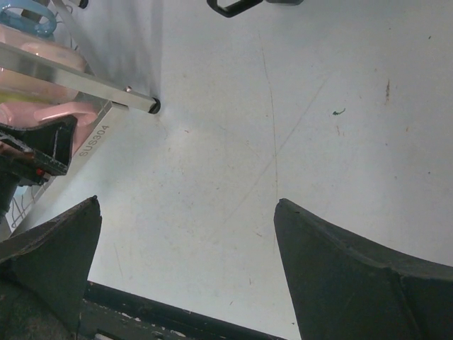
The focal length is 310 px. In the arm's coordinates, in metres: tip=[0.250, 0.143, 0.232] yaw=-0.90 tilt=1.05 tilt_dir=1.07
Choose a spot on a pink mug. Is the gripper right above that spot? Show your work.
Pink mug: pixel (15, 113)
Where the gripper would land: (301, 192)
Gap right in the image: about -0.287 m
Gap up in the image: about 0.091 m
Image right, in the arm's axes = (cos(yaw), sin(yaw)) = (cos(-0.90), sin(-0.90)) = (0.622, -0.783)
Image up, in the arm's axes = (-sin(yaw), cos(yaw)) = (0.783, 0.622)
Move = gap right * image right + gap up * image up = -0.287 * (0.622, -0.783) + 0.091 * (0.783, 0.622) = (-0.107, 0.281) m
Goal = tip + move = (0.250, 0.143) + (-0.107, 0.281) = (0.143, 0.424) m
Distance to move = sqrt((-0.107)^2 + 0.281^2) = 0.301 m
Lined up (within 0.02 m)? 0.301 >= 0.02, so no
